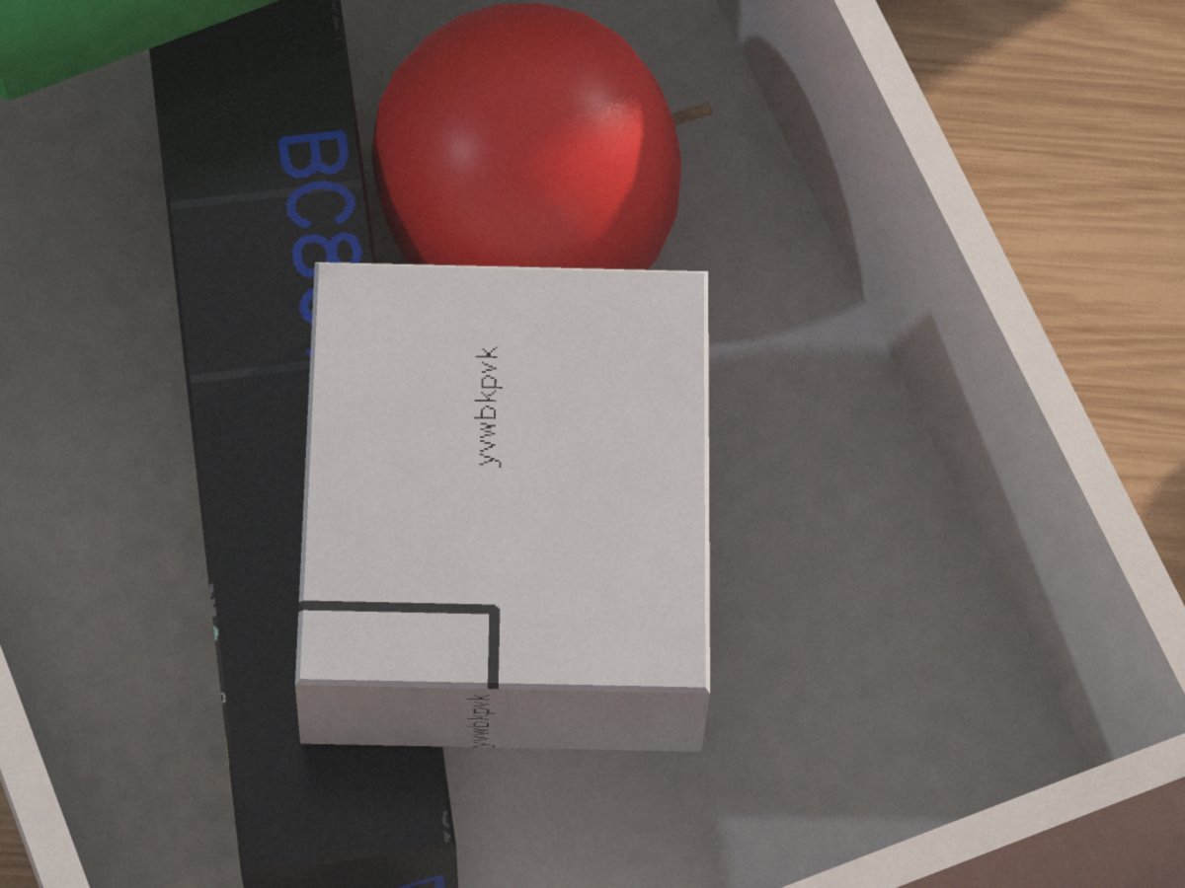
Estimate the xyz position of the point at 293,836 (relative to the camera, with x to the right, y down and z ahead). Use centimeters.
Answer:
(-5.3, 6.9, 69.5)

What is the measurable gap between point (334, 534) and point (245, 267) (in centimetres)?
7.7

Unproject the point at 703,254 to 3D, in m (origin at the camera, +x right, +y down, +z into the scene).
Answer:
(0.022, -0.038, 0.796)

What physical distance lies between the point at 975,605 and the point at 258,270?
15.2 centimetres

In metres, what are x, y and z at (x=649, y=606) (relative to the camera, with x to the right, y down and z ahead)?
(0.010, 0.028, 0.684)

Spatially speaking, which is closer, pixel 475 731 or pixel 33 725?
pixel 475 731

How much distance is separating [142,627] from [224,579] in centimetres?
4.8

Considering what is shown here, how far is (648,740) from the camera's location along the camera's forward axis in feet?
2.287

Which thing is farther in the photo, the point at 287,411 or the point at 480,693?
the point at 287,411

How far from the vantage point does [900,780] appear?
74.7 centimetres

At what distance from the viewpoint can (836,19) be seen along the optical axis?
74.1cm

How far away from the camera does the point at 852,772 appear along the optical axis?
74.8cm

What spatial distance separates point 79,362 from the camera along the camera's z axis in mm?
783

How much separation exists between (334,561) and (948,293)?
13.0cm

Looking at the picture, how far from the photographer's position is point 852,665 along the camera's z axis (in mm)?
757

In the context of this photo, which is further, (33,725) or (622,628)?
(33,725)

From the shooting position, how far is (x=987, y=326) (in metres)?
0.715

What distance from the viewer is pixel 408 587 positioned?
684 mm

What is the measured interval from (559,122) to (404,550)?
9.7cm

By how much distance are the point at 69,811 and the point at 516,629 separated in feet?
0.364

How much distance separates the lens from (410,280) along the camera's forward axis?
712 millimetres
